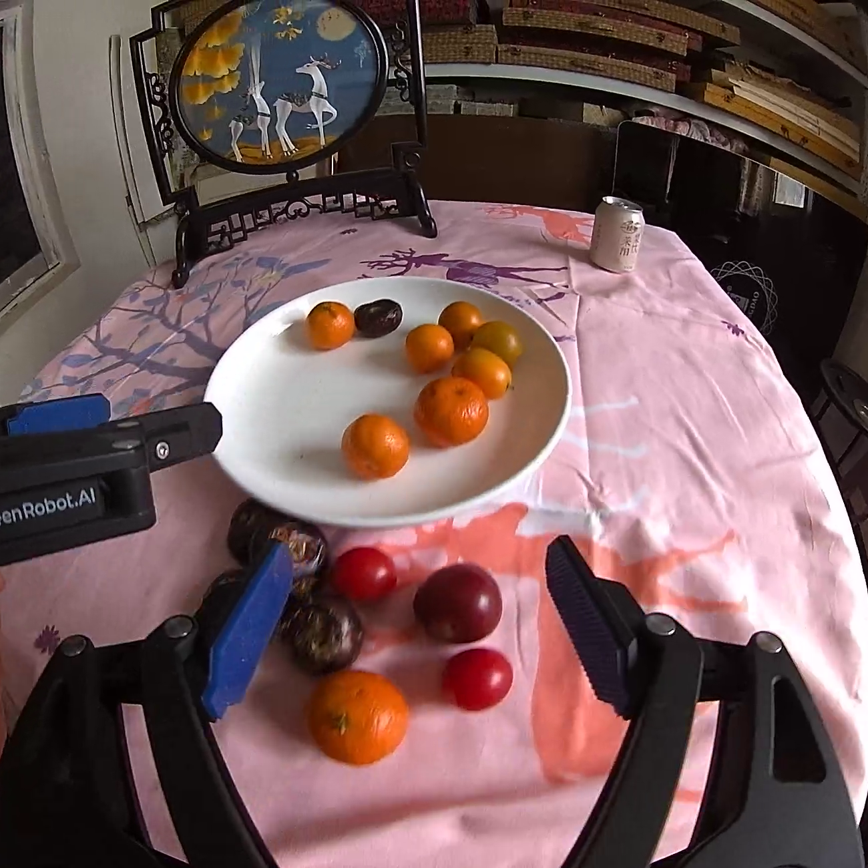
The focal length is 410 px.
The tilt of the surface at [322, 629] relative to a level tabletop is 9 deg.
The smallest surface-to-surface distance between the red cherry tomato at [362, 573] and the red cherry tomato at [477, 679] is 1.9 in.
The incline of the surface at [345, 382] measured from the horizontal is 2 deg.
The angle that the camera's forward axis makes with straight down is 42 deg.
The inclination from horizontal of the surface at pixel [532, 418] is 35 deg.
